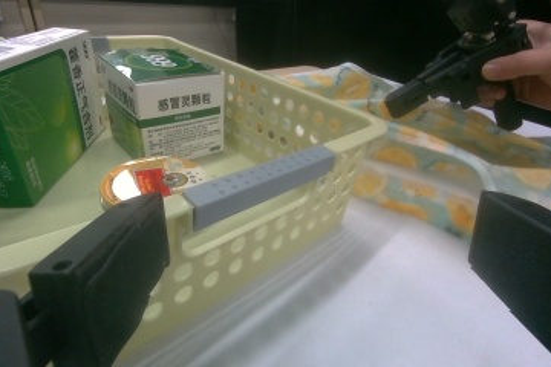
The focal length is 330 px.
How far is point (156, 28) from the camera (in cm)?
155.4
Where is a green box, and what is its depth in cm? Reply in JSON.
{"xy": [32, 124], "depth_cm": 21.8}
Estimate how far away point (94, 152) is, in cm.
29.6
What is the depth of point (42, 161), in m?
0.231
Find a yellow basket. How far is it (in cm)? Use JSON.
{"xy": [282, 120], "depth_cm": 26.9}
